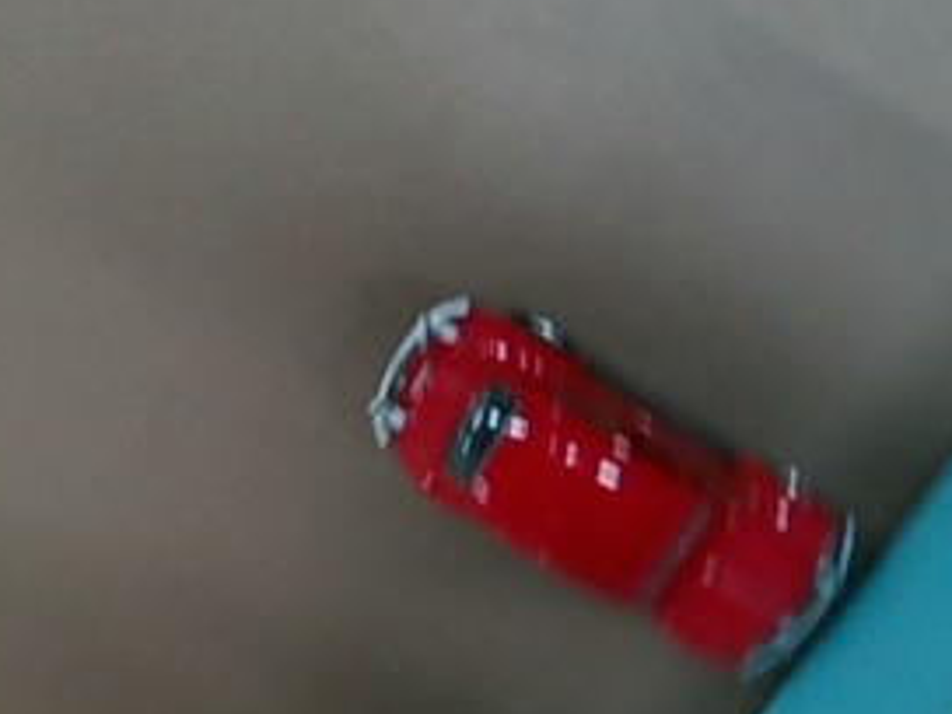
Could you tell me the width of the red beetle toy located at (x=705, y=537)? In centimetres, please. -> My estimate is 4.2 centimetres.
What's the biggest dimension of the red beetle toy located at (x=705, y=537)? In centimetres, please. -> It comes to about 11.3 centimetres.
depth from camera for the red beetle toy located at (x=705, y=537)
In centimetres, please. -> The depth is 29.8 centimetres.
